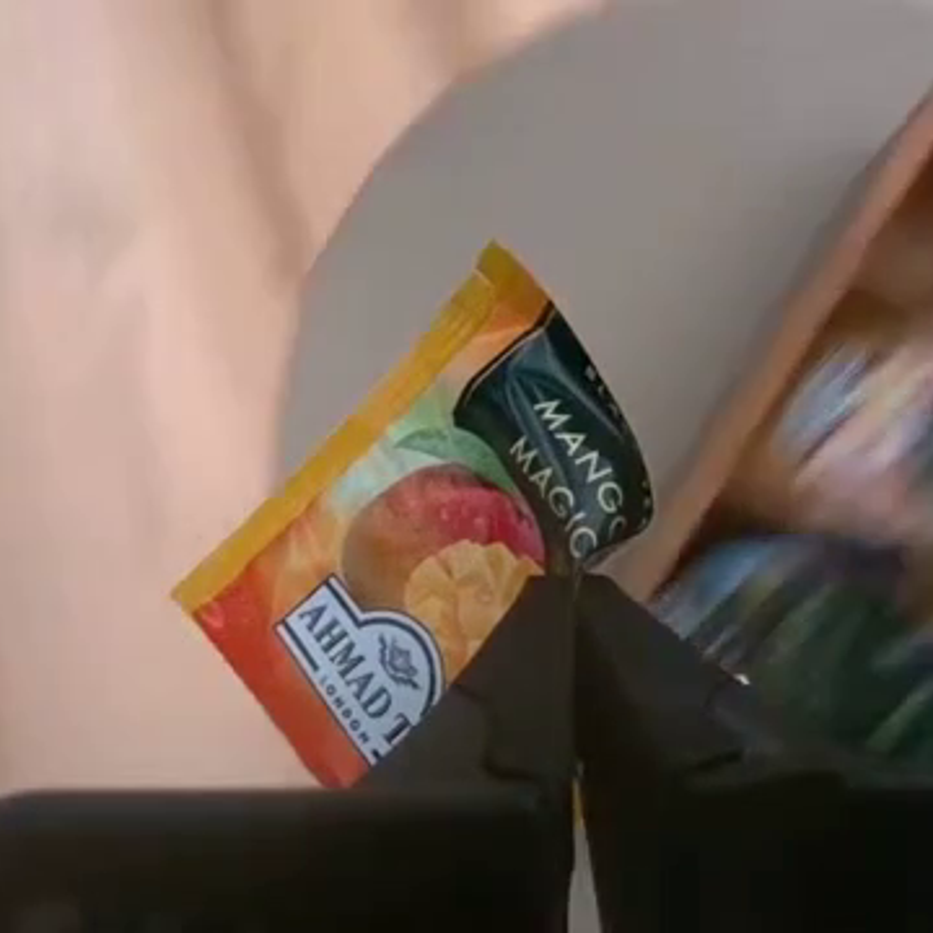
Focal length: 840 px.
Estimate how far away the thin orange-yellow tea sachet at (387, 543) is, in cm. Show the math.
Physical size ≈ 7.0 cm
Edges: (238, 676), (590, 365)
Apparent size = √((590 − 238)² + (676 − 365)²) = 470 px
Depth = focal length × physical size ÷ apparent size = 840 × 7.0 ÷ 470 = 12.5 cm
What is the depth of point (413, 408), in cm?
12.6
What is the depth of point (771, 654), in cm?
19.1
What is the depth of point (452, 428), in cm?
12.5
